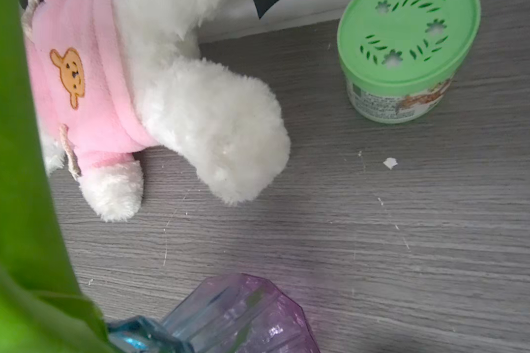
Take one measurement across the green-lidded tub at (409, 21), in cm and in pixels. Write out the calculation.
True span ≈ 6.8 cm
Opposite edges: (346, 8), (455, 70)
Span in pixels = √((455 - 346)² + (70 - 8)²) = 125 px
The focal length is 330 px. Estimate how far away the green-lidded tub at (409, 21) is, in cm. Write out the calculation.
Distance = focal length × true span / span in pixels = 330 × 6.8 / 125 = 18.0 cm
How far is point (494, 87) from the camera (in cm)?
20.3
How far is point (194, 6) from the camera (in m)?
0.195
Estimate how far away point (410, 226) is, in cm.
20.8
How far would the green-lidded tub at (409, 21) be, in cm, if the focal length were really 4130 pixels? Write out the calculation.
Distance = focal length × true span / span in pixels = 4130 × 6.8 / 125 = 224.7 cm
